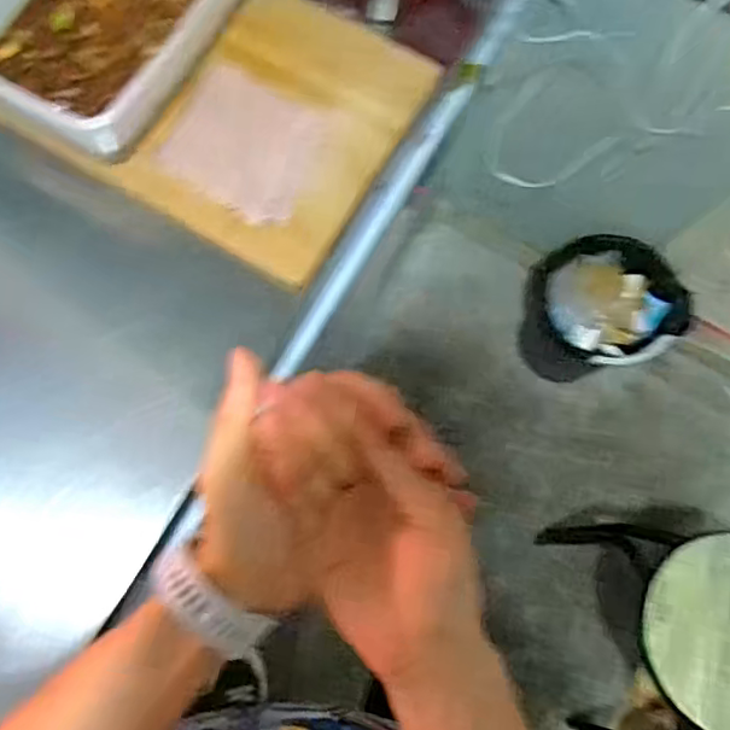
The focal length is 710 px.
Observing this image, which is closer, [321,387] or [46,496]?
[321,387]

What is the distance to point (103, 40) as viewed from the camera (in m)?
0.742

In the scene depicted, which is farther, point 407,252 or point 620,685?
point 407,252

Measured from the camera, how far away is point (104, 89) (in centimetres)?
73.1

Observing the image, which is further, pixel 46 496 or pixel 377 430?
pixel 46 496

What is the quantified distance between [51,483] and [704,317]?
4.728 feet

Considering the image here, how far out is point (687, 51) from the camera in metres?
1.008

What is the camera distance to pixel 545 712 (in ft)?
4.777

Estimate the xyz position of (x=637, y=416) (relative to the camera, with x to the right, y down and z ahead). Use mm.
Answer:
(563, 111, 1560)

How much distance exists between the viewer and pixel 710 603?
1040 mm

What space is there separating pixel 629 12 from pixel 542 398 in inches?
29.15

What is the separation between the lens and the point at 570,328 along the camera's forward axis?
138.6 centimetres

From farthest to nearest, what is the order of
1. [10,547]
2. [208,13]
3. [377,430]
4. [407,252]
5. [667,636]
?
[407,252] > [10,547] > [667,636] > [208,13] > [377,430]

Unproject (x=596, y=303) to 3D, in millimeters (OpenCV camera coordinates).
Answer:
(451, -120, 1471)

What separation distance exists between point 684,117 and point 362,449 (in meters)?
0.924

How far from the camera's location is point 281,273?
0.729 meters

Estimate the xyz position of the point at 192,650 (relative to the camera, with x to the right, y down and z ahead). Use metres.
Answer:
(-0.088, 0.145, 0.347)

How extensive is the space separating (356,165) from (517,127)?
1.754ft

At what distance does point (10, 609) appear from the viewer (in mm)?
1343

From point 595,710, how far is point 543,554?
31.2 cm

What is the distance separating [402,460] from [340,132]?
0.472 m

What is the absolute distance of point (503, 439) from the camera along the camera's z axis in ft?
5.025

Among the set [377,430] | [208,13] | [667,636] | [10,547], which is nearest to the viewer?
[377,430]
